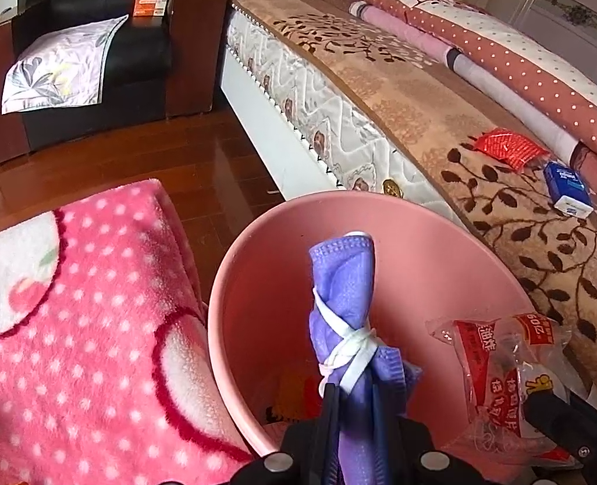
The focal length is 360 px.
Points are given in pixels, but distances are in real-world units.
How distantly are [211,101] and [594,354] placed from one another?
1.369m

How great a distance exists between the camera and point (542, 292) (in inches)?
12.00

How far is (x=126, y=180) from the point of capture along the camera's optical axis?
3.345 ft

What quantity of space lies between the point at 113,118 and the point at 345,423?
132.3cm

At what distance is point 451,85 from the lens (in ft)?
1.870

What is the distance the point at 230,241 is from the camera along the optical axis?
0.918m

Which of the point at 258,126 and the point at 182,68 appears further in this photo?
the point at 182,68

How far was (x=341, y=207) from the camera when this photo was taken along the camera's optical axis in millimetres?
266

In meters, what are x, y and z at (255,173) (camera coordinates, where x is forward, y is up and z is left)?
(1.105, 0.216, 0.138)

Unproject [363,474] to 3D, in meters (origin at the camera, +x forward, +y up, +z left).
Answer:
(0.106, -0.081, -0.021)

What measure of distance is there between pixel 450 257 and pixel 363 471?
21.0 cm

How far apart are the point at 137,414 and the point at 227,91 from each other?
1232 millimetres

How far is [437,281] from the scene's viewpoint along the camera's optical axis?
0.290 m

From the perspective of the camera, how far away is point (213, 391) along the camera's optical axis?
0.177 meters

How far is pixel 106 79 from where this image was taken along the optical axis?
38.30 inches

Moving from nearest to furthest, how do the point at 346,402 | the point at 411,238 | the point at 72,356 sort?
the point at 346,402
the point at 72,356
the point at 411,238

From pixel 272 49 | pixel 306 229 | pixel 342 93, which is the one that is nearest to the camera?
pixel 306 229

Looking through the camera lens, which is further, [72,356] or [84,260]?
[84,260]

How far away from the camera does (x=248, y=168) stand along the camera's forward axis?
44.13 inches

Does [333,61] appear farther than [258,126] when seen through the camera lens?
No

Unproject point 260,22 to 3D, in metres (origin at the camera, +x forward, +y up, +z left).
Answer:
(0.830, 0.591, 0.123)

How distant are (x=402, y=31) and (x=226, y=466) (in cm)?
92.5

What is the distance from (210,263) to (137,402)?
71.1 centimetres
